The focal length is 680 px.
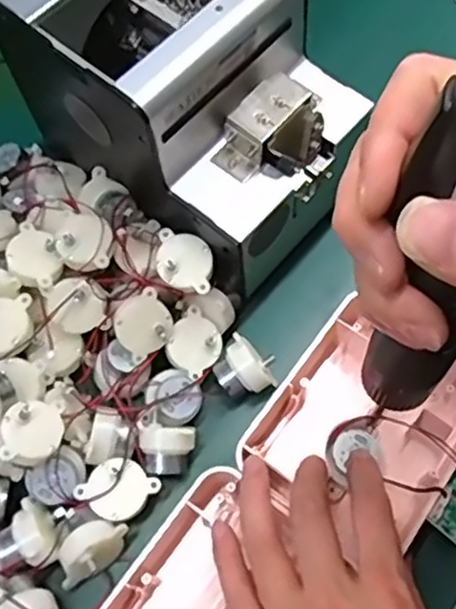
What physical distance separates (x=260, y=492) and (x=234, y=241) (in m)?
0.130

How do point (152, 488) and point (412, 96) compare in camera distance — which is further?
point (152, 488)

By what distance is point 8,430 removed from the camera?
1.163 ft

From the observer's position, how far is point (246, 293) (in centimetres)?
42.0

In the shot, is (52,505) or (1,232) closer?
(52,505)

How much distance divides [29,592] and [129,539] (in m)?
0.057

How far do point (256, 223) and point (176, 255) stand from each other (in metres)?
0.051

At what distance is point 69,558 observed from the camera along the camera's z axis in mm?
357

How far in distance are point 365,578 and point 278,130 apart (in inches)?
8.84

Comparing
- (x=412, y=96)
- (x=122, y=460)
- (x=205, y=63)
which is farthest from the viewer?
(x=122, y=460)

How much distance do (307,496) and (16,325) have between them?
186mm

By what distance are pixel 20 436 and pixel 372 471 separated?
179 mm

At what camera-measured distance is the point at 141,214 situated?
415 millimetres

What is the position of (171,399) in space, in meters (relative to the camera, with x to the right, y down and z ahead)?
(-0.031, 0.053, 0.384)

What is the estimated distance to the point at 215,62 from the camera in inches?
13.44

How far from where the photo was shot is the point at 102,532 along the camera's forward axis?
36.3 cm

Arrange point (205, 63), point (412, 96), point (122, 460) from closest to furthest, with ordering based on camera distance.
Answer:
point (412, 96) < point (205, 63) < point (122, 460)

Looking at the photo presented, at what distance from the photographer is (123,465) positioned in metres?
0.375

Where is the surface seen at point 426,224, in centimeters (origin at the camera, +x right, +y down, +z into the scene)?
(5.0, -2.0, 16.7)

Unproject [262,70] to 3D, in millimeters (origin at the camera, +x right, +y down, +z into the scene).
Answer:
(21, -139, 401)

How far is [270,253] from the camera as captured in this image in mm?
419

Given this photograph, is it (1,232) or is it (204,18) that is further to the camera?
(1,232)

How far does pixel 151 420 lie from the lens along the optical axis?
38.1 cm
